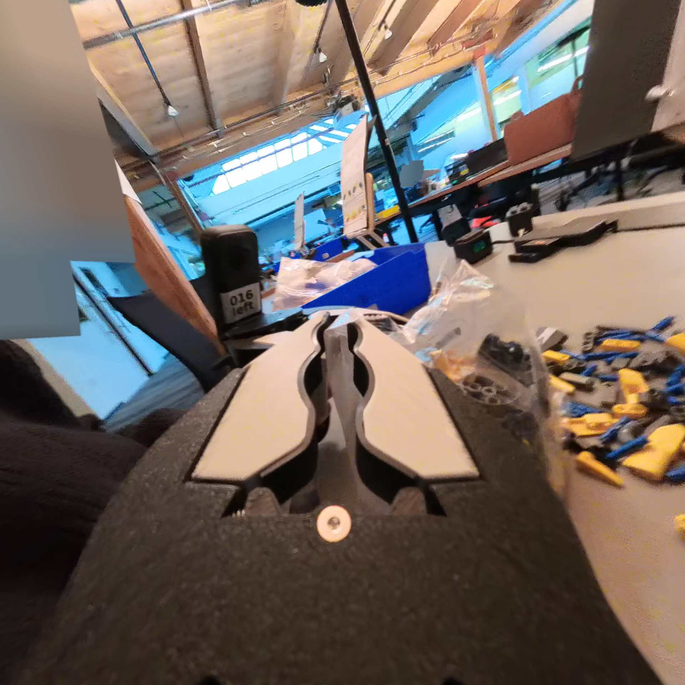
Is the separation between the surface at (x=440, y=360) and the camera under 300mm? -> Yes
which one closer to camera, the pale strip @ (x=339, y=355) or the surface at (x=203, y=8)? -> The pale strip @ (x=339, y=355)
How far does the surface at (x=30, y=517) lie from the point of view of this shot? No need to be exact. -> 158mm
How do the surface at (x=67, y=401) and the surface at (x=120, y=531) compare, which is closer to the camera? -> The surface at (x=120, y=531)
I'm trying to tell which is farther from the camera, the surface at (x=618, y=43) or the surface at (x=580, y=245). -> The surface at (x=580, y=245)
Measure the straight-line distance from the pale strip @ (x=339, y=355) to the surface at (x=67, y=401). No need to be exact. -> 4459mm
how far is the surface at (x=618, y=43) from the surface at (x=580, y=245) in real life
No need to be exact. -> 248mm
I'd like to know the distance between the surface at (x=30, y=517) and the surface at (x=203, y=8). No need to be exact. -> 4078mm
